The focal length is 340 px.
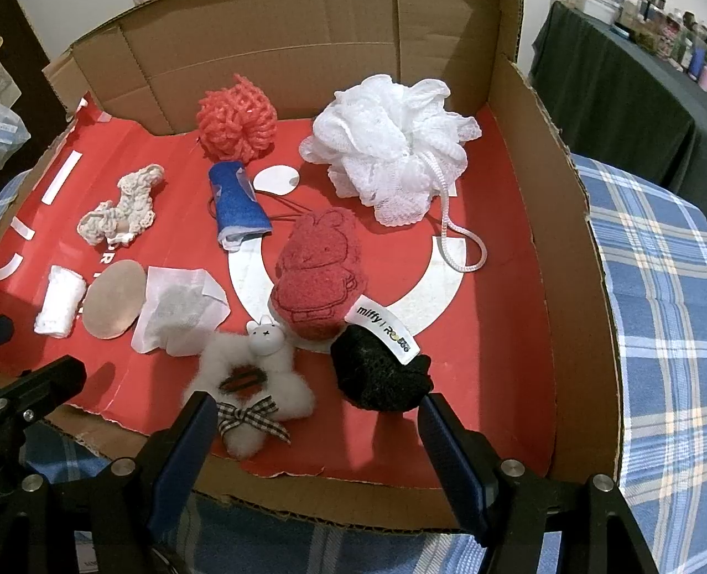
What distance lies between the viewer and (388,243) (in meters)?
0.19

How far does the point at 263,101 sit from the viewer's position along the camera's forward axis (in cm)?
19.9

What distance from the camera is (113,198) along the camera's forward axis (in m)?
0.23

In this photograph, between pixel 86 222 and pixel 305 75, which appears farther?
pixel 305 75

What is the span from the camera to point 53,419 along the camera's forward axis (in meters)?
0.11

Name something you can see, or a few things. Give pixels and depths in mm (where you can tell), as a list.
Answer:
- blue plaid tablecloth (676, 344)
- checked bow (246, 415): 131 mm
- white bath puff (390, 139): 169 mm
- red plush (321, 275): 146 mm

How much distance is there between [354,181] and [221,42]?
16.4 cm

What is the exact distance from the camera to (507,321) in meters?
0.16

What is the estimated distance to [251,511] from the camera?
12.1cm

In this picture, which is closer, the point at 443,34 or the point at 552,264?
the point at 552,264

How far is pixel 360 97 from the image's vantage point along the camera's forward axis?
168 millimetres

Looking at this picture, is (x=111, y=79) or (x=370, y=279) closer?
(x=370, y=279)

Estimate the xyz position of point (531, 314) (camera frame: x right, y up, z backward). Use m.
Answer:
(0.082, -0.011, -0.142)

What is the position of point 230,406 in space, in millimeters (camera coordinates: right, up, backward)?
(-52, -51, -134)

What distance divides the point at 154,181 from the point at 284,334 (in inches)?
6.56

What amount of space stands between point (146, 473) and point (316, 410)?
93mm

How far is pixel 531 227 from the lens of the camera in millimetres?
154

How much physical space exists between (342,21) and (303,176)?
0.391 feet
